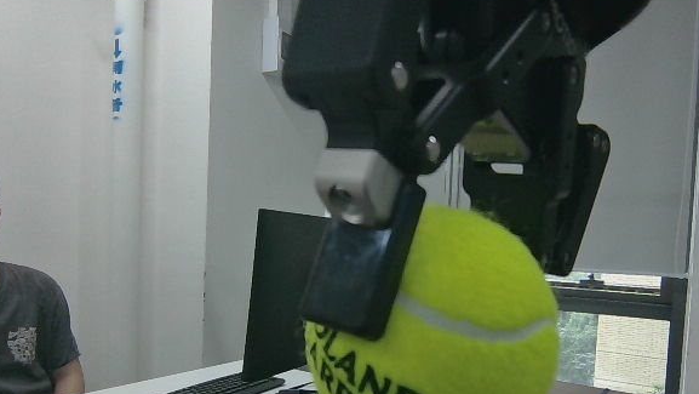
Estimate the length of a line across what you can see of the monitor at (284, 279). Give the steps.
Actual span ≈ 31.6 cm
Edges: (270, 374), (294, 213)
Apparent span = sqrt((294 - 270)^2 + (374 - 213)^2) = 163 px
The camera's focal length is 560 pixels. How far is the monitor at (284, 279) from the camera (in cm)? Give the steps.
Distance from the camera = focal length * actual span / apparent span = 560 * 31.6 / 163 = 108.6 cm
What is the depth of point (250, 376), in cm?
103.8
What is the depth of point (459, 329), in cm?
13.5
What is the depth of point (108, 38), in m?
2.56
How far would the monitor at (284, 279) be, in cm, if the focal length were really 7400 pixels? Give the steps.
Distance from the camera = focal length * actual span / apparent span = 7400 * 31.6 / 163 = 1434.6 cm
